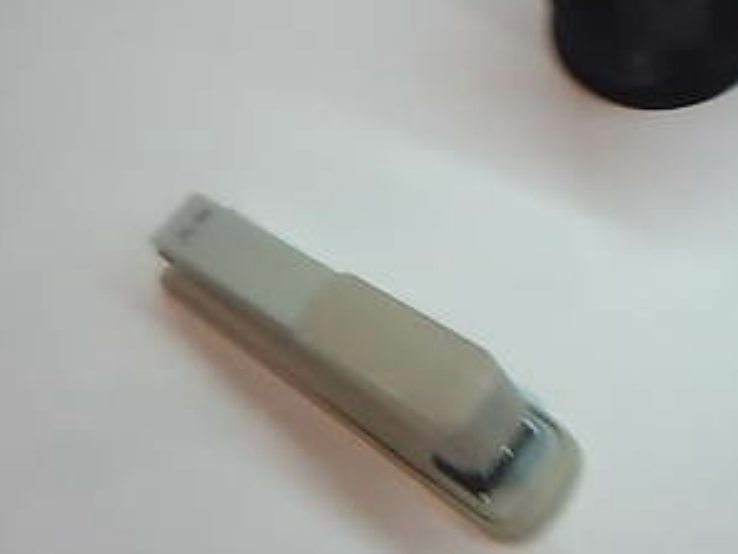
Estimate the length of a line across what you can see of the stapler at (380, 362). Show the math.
Real size ≈ 16.3 cm
Edges: (177, 207), (567, 505)
Size in pixels = √((567 - 177)² + (505 - 207)²) = 491 px
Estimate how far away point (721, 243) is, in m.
0.366
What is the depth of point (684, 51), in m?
0.380
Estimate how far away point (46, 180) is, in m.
0.442
